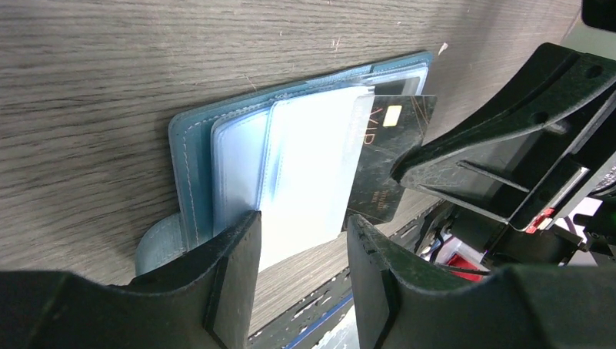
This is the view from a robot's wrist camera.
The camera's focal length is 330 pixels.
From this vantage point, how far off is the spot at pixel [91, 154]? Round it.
9cm.
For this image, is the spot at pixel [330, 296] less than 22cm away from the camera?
No.
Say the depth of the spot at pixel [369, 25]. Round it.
15cm.
